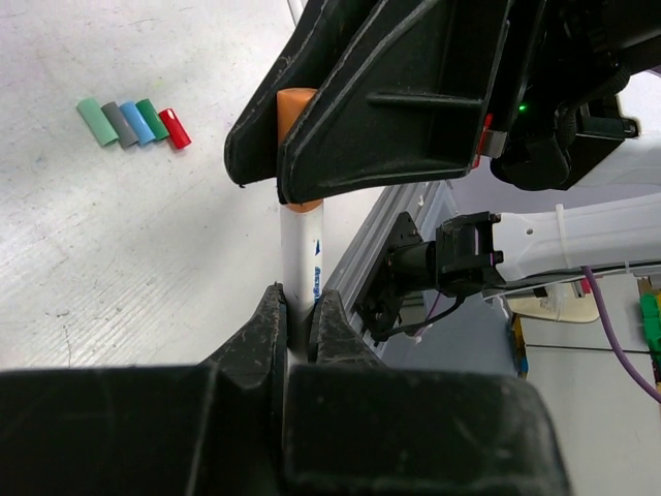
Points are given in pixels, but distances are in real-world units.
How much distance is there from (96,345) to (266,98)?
0.22 metres

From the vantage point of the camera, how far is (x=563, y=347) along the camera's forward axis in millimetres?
2453

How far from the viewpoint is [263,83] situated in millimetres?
107

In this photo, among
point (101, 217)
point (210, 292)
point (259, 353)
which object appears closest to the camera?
point (259, 353)

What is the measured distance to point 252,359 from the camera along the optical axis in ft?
0.27

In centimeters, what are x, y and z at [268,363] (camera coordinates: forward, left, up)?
(8.0, 1.1, -2.2)

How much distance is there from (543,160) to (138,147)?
27.4cm

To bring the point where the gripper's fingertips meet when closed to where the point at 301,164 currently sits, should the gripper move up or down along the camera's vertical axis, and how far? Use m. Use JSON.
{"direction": "up", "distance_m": 0.037}

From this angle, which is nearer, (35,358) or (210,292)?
(35,358)

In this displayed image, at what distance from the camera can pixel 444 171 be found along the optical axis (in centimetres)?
13.6

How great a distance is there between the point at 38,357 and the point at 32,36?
20.1 cm

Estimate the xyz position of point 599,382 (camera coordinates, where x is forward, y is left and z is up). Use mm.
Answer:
(2255, -1556, -735)

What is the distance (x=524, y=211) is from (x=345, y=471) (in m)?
0.80

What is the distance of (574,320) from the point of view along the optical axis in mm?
1757

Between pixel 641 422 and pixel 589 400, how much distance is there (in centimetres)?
23.5

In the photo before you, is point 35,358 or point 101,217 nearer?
point 35,358

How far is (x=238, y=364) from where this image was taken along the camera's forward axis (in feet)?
0.26

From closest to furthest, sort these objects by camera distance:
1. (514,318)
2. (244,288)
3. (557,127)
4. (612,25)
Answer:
(612,25)
(557,127)
(244,288)
(514,318)

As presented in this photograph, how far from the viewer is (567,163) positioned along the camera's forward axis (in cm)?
23.3

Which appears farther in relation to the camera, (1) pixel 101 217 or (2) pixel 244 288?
(2) pixel 244 288

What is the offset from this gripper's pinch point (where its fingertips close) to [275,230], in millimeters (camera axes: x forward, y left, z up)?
(245, 41, 37)

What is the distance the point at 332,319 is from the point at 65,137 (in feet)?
0.81

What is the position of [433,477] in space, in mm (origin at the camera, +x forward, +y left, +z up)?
(29, -8, -16)

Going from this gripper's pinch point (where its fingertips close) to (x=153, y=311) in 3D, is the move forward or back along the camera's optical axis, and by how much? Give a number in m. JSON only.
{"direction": "forward", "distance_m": 0.137}

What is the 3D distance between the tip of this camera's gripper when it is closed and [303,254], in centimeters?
2.4

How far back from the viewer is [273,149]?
108mm

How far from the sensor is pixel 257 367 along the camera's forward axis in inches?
3.04
